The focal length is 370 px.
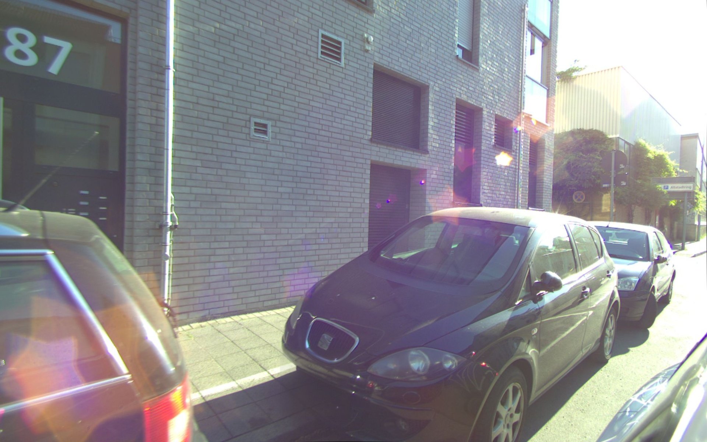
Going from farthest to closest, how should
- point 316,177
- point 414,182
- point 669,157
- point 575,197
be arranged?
point 669,157, point 575,197, point 414,182, point 316,177

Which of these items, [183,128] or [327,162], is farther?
[327,162]

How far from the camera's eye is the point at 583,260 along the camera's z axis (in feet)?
11.0

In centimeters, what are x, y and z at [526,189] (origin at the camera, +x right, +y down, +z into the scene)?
(536, -80, 1102)

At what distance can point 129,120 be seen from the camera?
3999mm

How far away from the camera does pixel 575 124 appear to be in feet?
65.9

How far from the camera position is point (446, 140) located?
25.4ft

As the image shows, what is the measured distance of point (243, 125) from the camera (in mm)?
4752

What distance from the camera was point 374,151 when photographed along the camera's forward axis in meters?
6.34

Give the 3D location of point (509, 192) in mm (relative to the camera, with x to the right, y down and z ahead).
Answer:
(4241, -631, 9660)

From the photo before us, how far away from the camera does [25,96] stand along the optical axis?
11.6 ft

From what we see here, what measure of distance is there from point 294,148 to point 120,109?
2132 millimetres

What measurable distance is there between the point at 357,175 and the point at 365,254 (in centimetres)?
286

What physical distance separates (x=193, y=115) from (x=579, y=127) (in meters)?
21.3

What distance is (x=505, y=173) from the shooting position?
9.49 metres

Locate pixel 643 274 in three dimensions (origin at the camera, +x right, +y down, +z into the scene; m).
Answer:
(4.19, 0.79, 5.21)

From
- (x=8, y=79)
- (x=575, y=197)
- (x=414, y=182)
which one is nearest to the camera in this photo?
(x=8, y=79)

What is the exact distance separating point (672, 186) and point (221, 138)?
80.1ft

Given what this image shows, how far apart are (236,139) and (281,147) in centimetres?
68

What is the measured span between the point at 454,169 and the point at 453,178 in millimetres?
368

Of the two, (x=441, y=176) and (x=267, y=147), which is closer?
(x=267, y=147)

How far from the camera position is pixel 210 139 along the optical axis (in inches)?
177

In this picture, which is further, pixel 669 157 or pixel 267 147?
pixel 669 157
